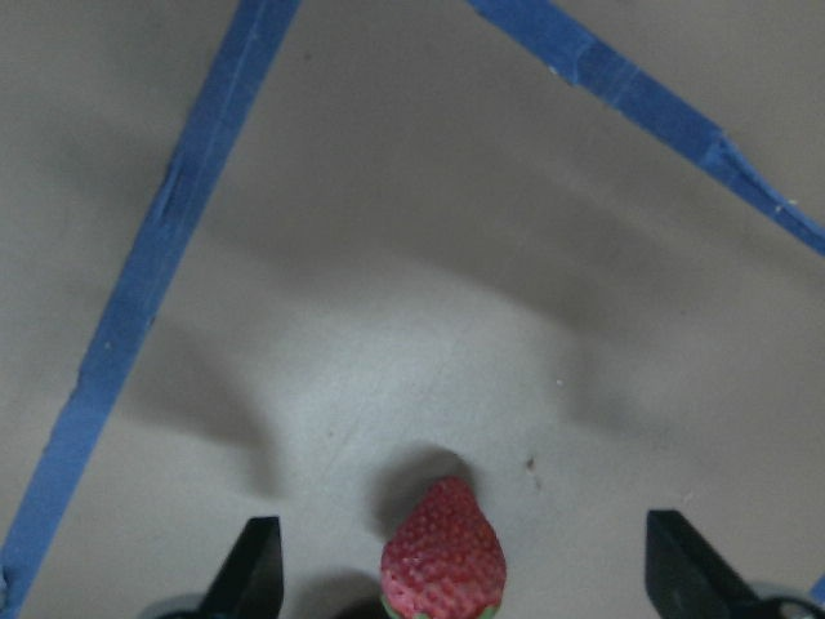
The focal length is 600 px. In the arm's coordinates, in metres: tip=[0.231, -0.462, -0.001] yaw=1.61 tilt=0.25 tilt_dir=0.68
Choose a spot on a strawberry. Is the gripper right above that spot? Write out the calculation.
Strawberry: at (442, 561)
Where the gripper would land: (460, 526)
Gap right in the picture: about -0.008 m
Gap up in the picture: about 0.002 m
Picture right, in the arm's axes = (cos(yaw), sin(yaw)) = (cos(1.61), sin(1.61)) = (-0.039, 0.999)
Picture up, in the arm's axes = (-sin(yaw), cos(yaw)) = (-0.999, -0.039)
Move = gap right * picture right + gap up * picture up = -0.008 * (-0.039, 0.999) + 0.002 * (-0.999, -0.039) = (-0.002, -0.008) m
Goal = tip + move = (0.231, -0.462) + (-0.002, -0.008) = (0.229, -0.470) m
Distance to move = sqrt((-0.002)^2 + (-0.008)^2) = 0.008 m
Lined up (within 0.02 m)? 0.008 < 0.02, so yes
